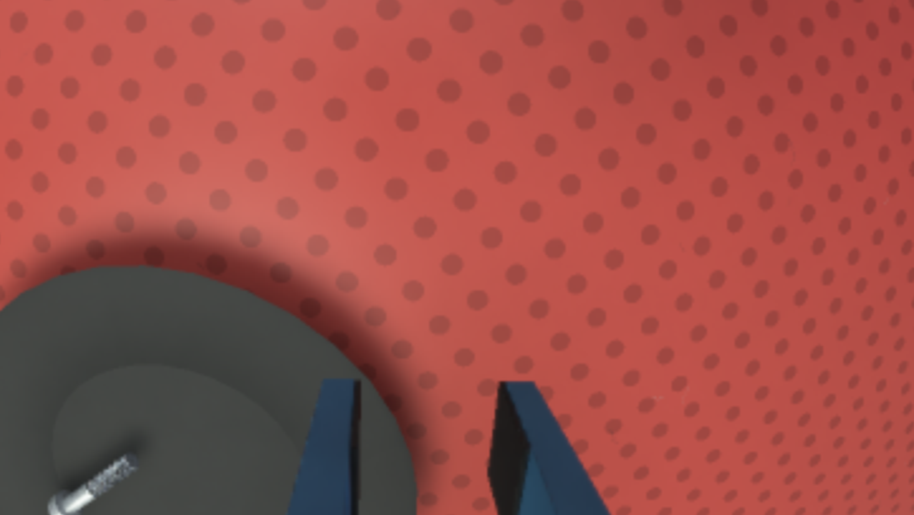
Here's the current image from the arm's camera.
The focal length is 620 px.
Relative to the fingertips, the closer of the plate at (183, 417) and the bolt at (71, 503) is the plate.
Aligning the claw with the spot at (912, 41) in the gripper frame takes 0.214 m to the right and 0.101 m up.
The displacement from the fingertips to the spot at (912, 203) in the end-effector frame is 0.230 m to the right, 0.031 m up and 0.112 m forward.
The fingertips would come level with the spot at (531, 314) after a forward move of 0.115 m.
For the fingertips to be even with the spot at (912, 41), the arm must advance 0.108 m.
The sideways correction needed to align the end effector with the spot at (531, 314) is 0.048 m to the right.
